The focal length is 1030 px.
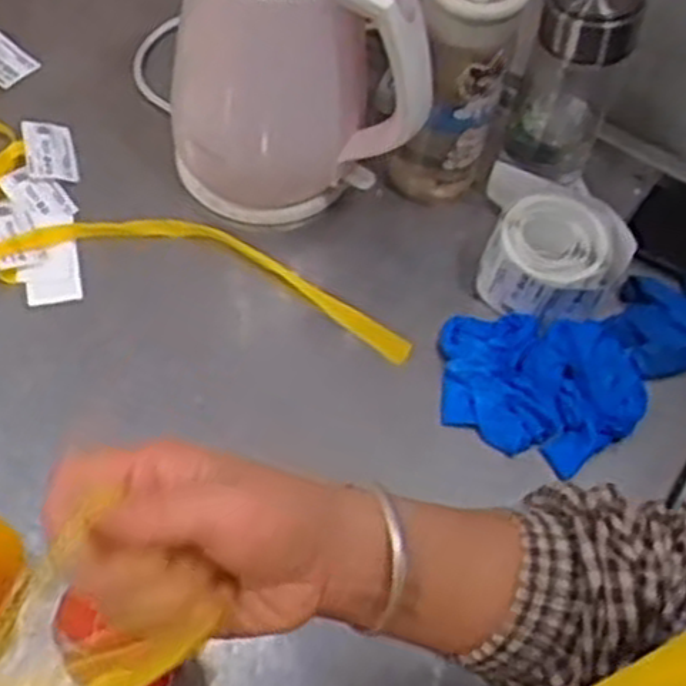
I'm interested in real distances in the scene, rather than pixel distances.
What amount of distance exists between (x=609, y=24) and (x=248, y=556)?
1.487ft

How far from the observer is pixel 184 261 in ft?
2.488

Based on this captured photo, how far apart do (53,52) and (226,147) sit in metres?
0.198

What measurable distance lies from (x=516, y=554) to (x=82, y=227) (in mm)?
445

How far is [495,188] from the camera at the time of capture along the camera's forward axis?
792 millimetres

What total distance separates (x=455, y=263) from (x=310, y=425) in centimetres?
18.8

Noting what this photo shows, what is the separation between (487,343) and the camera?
75.0 cm

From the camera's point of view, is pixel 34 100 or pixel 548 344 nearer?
pixel 548 344

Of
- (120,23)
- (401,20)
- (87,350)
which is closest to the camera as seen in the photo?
(401,20)

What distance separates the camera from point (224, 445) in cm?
71.3

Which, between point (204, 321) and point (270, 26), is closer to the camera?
point (270, 26)

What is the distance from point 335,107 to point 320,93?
1.6cm

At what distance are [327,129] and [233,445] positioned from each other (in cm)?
23.8

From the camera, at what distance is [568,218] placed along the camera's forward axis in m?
0.753

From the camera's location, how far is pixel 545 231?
0.749 metres

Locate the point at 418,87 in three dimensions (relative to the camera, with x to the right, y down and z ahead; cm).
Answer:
(5.0, -16.9, 67.9)

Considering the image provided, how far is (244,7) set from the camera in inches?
26.22

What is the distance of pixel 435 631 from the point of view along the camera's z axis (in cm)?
44.6

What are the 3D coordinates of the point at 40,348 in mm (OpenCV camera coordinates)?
(-213, 4, 714)

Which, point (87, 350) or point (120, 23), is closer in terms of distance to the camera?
point (87, 350)

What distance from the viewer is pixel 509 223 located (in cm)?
75.5

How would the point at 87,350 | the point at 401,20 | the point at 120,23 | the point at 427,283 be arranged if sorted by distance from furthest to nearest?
the point at 120,23 > the point at 427,283 > the point at 87,350 > the point at 401,20

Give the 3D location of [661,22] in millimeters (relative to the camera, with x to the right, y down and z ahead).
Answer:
(243, -246, 797)
